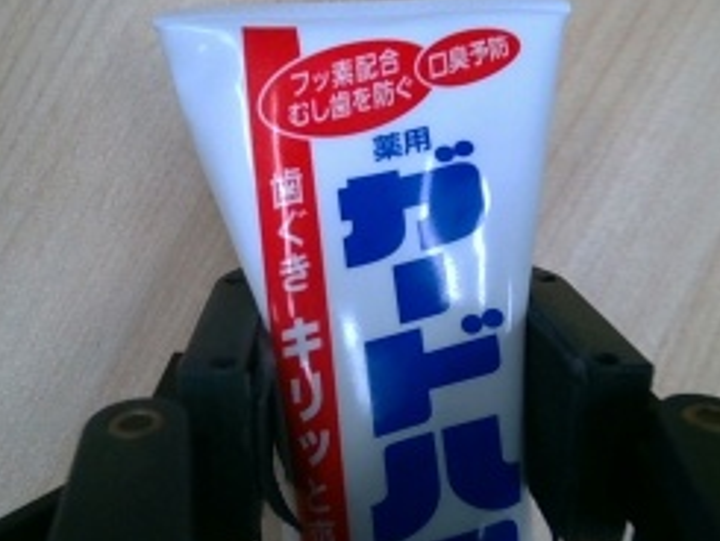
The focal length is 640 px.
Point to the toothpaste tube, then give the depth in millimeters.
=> (392,254), 75 millimeters
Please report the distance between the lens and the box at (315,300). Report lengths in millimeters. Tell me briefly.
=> I don't see the box anywhere in the frame.
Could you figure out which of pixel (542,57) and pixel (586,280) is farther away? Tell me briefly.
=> Of pixel (542,57) and pixel (586,280), the one sitting further away is pixel (586,280).
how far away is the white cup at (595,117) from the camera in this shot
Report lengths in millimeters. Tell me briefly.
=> I don't see any white cup in this image.
